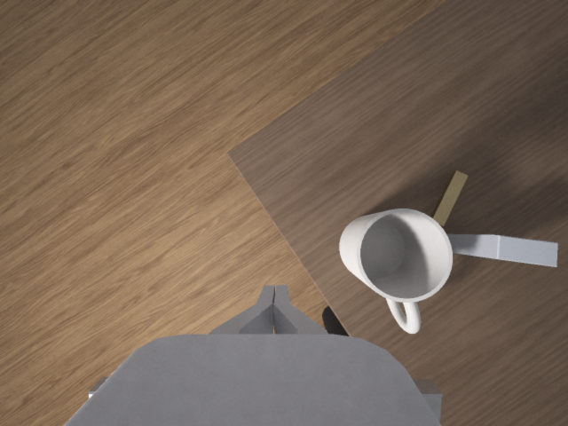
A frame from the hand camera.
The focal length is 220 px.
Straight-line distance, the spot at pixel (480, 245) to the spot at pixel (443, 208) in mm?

59

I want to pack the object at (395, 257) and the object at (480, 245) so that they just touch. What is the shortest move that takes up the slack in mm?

38

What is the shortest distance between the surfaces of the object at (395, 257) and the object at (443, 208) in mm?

32

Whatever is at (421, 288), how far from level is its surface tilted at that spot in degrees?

90

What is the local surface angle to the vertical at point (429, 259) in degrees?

0

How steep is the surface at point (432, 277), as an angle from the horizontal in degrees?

90

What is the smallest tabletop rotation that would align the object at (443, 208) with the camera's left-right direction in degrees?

62

